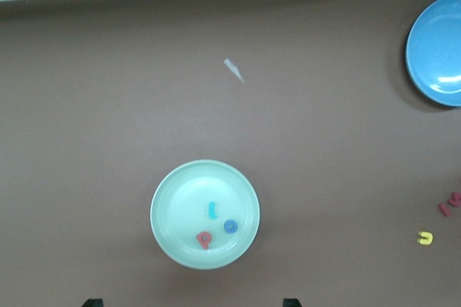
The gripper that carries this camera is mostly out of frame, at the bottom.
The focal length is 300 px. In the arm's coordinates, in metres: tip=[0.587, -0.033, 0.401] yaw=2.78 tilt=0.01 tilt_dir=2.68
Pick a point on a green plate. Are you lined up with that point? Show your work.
Green plate: at (205, 210)
Where the gripper would land: (205, 204)
Offset right in the image ≈ -0.001 m
Offset up in the image ≈ -0.010 m
Image right, in the arm's axes = (cos(yaw), sin(yaw)) = (cos(2.78), sin(2.78)) = (-0.935, 0.354)
Image up, in the arm's axes = (-sin(yaw), cos(yaw)) = (-0.354, -0.935)
Move = offset right × image right + offset up × image up = -0.001 × (-0.935, 0.354) + (-0.010) × (-0.354, -0.935) = (0.004, 0.009) m
Target = tip + move = (0.587, -0.033) + (0.004, 0.009) = (0.591, -0.024) m
Distance to move = √(0.004² + 0.009²) = 0.010 m
Lined up (within 0.02 m)? 0.010 < 0.02, so yes
